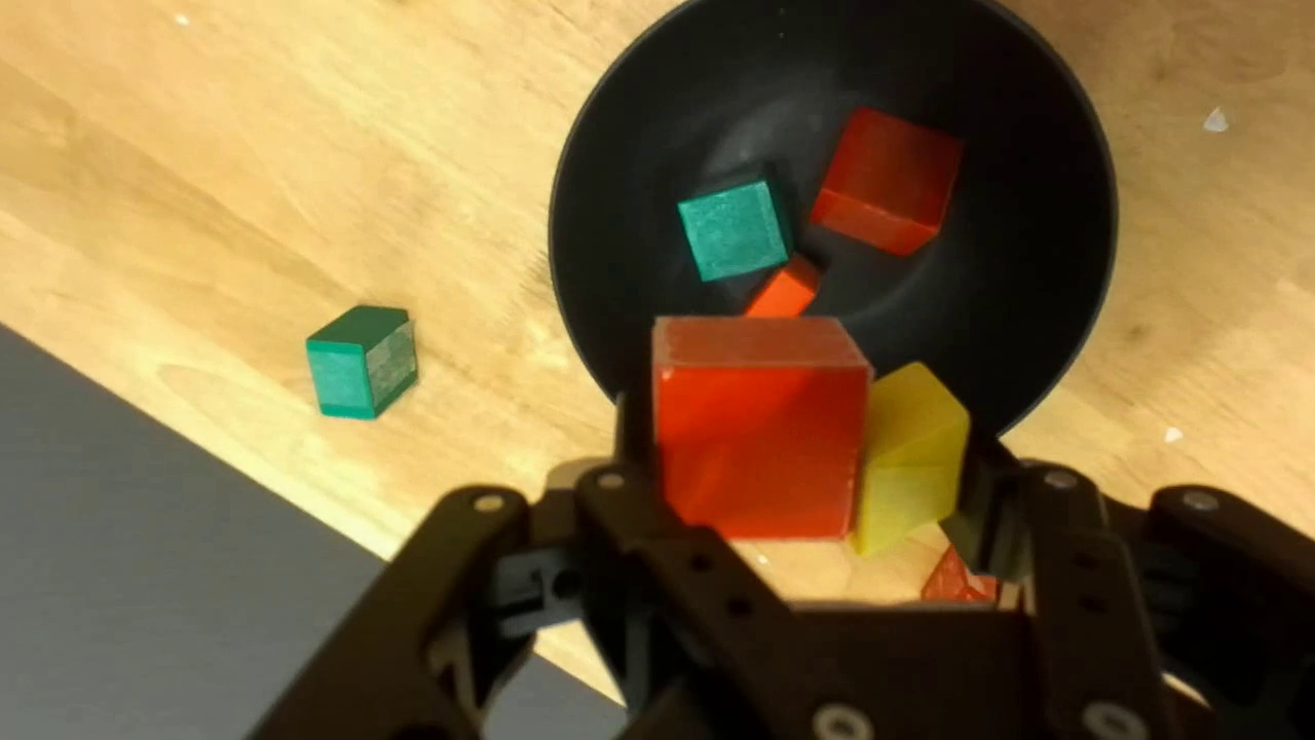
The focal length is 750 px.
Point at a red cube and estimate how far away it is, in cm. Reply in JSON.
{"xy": [761, 448], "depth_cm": 12.4}
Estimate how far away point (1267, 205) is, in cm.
25.9
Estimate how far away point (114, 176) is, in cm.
35.1
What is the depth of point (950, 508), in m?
0.146
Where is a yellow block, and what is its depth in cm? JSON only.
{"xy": [909, 451], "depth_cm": 13.0}
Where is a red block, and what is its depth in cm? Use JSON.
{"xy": [891, 179], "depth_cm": 24.9}
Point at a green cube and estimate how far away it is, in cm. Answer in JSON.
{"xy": [734, 227], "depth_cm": 27.1}
